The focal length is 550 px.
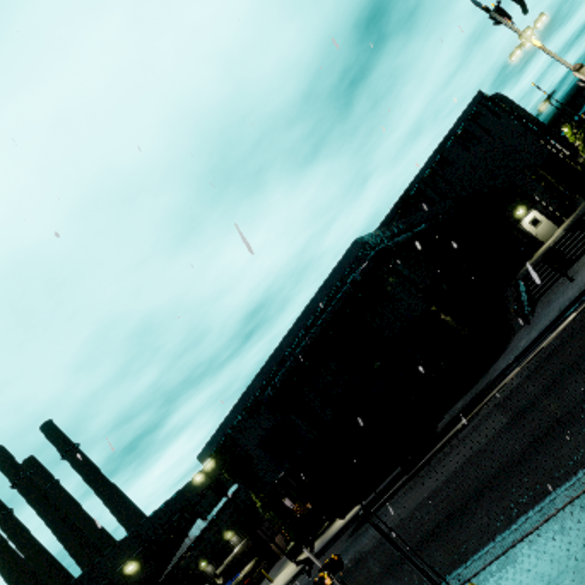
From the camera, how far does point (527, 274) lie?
1421 inches

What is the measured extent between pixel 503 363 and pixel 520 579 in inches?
754

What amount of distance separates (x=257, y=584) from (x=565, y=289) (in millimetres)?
41483

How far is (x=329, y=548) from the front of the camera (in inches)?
1318

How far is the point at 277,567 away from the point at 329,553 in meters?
21.3

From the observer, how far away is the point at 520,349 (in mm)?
26358

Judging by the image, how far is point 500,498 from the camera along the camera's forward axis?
14536 mm

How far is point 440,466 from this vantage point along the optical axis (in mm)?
23896

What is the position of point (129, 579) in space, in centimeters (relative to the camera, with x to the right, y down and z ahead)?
(-1935, 3429, 6689)

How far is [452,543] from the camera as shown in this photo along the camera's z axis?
1521 centimetres

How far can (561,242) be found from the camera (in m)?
34.5

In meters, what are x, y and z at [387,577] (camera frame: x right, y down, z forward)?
(3.21, 9.49, 18.22)

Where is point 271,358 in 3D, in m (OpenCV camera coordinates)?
(-1.35, 4.47, 37.25)

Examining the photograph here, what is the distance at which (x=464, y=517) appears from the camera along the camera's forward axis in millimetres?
15942

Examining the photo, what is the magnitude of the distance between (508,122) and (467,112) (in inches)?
167

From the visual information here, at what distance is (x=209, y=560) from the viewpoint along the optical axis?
59669 mm
